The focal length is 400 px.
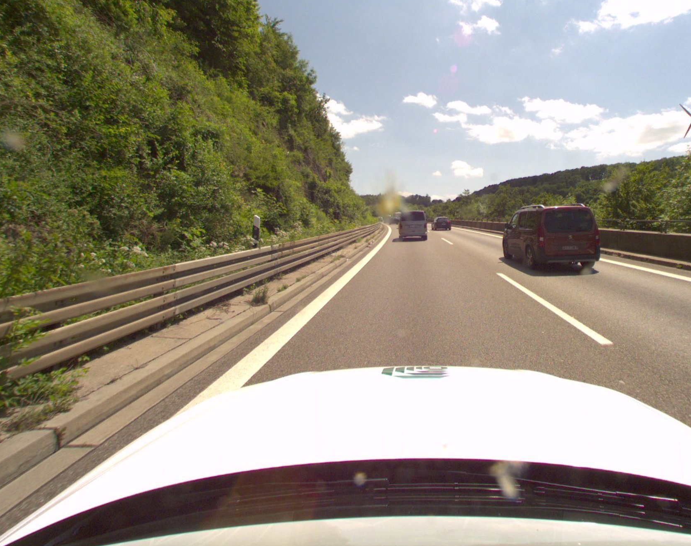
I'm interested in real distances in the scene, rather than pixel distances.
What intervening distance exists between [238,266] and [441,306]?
3.64 m

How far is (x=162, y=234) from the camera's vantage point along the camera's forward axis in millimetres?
9615

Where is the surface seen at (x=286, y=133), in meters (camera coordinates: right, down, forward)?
(-5.24, -12.59, 36.71)

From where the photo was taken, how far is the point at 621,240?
13543 millimetres

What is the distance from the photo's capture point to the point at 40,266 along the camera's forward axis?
3935 millimetres

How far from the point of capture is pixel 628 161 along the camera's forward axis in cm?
2423

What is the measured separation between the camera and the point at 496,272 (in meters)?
10.5

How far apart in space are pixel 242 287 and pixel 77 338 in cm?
351

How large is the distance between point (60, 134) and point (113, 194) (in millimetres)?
1646

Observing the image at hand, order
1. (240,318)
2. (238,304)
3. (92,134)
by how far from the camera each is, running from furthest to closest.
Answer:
(92,134)
(238,304)
(240,318)

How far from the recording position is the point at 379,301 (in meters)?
7.50

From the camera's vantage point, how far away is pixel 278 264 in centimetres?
965

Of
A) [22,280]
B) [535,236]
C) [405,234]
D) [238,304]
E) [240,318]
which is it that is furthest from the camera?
[405,234]

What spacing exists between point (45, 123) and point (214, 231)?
4.38m

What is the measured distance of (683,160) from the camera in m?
17.2

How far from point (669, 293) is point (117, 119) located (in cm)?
1122

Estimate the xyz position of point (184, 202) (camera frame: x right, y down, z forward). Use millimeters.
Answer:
(-3778, -1725, 10303)

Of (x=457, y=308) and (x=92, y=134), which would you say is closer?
(x=457, y=308)

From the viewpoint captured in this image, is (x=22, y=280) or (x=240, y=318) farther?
(x=240, y=318)

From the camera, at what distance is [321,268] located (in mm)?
11986

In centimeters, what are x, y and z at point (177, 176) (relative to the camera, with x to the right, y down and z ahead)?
(-394, -232, 1021)

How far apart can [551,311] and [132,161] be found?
8.62 m

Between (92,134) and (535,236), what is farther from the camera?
(535,236)
